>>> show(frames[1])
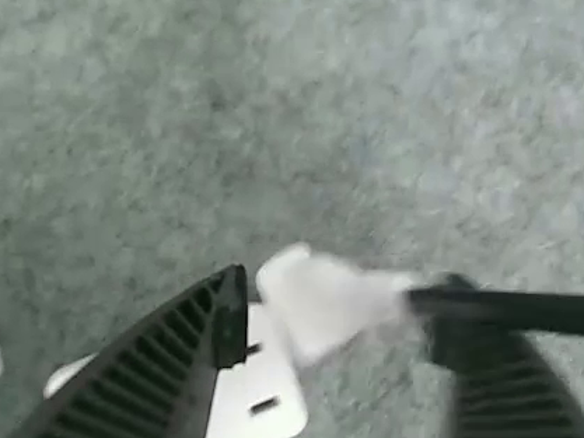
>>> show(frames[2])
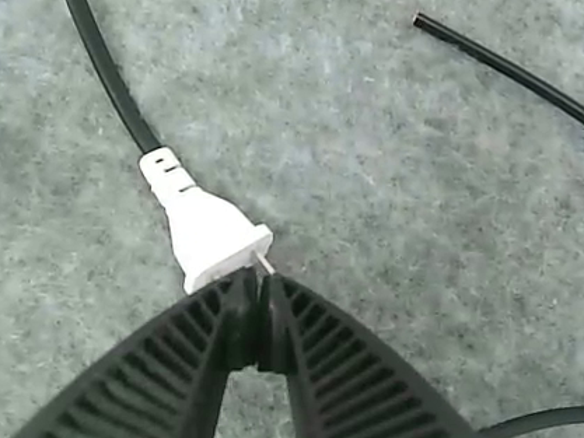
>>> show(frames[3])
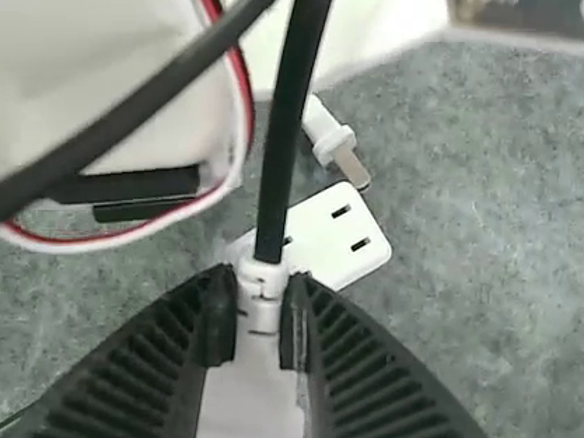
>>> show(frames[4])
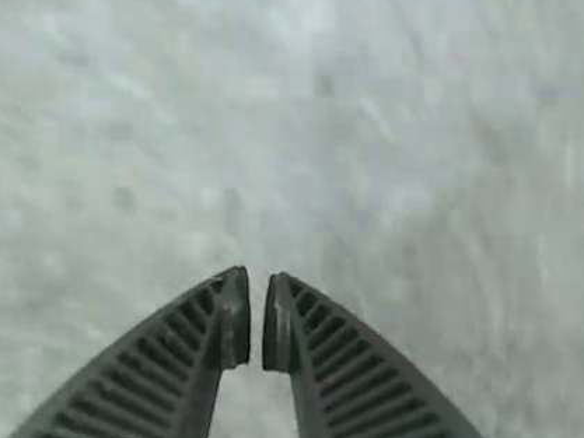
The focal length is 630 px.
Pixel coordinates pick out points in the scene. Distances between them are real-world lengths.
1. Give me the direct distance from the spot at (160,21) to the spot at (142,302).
8.7 cm.
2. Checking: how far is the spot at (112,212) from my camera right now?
19.3 cm.
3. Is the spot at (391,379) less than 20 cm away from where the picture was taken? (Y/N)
Y.
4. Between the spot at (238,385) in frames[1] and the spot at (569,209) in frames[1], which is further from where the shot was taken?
The spot at (569,209) in frames[1].
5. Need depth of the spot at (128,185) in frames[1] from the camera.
15.8 cm.
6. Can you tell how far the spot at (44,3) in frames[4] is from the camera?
18.6 cm.
